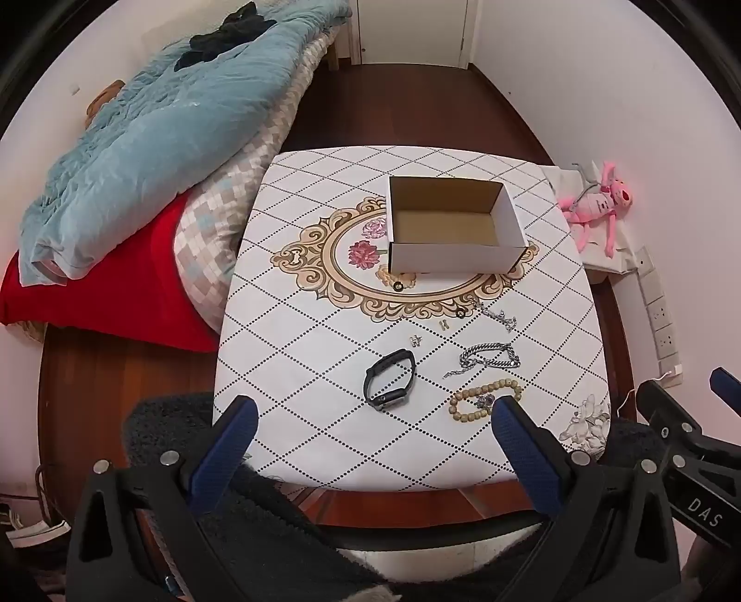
### how wide would u say the black watch is
[inches] Just the number.
3

### Which of these is closer to the viewer: the black watch or the white table cover?
black watch

### Measure the straight-line distance from the cardboard box @ x=443, y=224 to the black watch @ x=392, y=398. [inches] Just the number.
10

